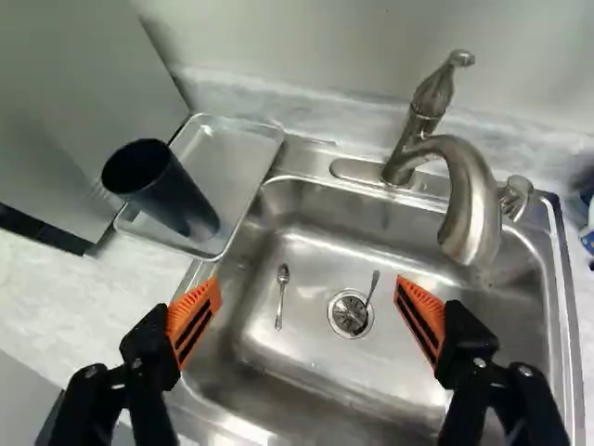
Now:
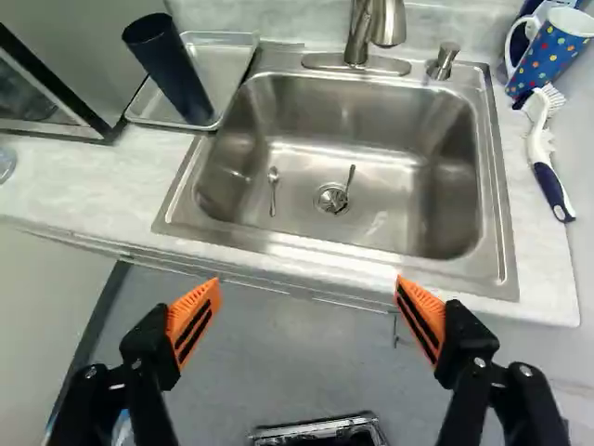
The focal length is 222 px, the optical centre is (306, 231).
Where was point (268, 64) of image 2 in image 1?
[291, 166]
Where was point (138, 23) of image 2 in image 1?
[131, 146]
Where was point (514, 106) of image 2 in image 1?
[592, 266]
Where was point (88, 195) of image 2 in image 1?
[58, 326]
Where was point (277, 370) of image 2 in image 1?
out of view
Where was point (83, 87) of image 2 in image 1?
[60, 208]
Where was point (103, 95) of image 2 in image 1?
[88, 208]
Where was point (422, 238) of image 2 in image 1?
hidden
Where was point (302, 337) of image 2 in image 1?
hidden
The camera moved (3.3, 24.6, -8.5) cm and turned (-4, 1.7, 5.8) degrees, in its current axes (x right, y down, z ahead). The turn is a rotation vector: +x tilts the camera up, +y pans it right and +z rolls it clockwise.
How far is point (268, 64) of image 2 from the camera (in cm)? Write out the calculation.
In image 1: (291, 166)
Lens distortion: small
With the camera's turn undone = (291, 166) rotated by (4, -1.7, -5.8) degrees = (276, 151)
Disparity in y = 151 - 64 = 87 px
Pixels from centre = 151 - 231 = -80 px
Depth = (focal length × move down - pixels from centre × move ahead) / disparity = (222 × 24.6 - (-80) × (-8.5)) / 87 = (5461.2 - 680) / 87 = 4781.2 / 87 = 55.0 cm
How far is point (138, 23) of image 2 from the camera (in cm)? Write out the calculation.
In image 1: (131, 146)
Lens distortion: too large to triangulate
Depth ≈ 36.2 cm
